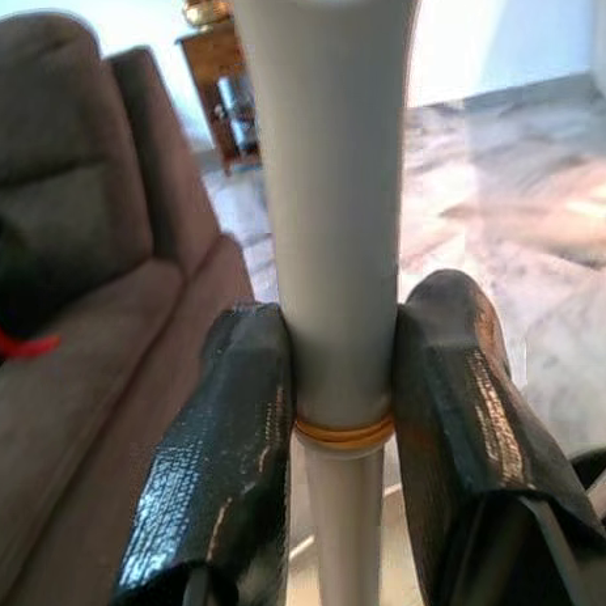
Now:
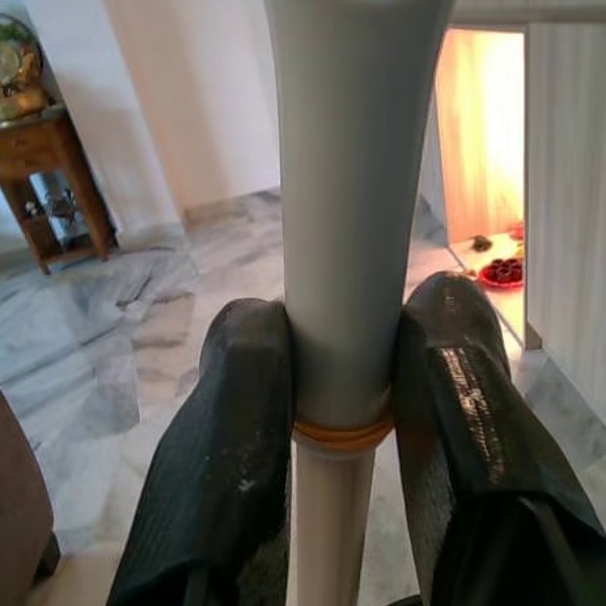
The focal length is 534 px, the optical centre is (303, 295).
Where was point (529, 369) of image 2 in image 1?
out of view
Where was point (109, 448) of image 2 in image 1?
hidden
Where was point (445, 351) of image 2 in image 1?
on the gripper
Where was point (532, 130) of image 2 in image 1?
out of view
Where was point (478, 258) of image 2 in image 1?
out of view
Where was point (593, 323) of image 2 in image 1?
out of view
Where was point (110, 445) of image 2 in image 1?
hidden
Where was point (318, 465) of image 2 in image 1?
on the gripper
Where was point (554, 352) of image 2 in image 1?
out of view
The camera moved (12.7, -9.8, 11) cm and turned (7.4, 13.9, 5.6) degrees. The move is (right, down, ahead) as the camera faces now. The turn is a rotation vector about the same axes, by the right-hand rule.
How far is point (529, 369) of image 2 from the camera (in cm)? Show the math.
In image 1: out of view, so can't triangulate
Estimated depth ≈ 122.2 cm
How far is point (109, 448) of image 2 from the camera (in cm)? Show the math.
In image 1: hidden, so can't triangulate
Estimated depth ≈ 129.8 cm
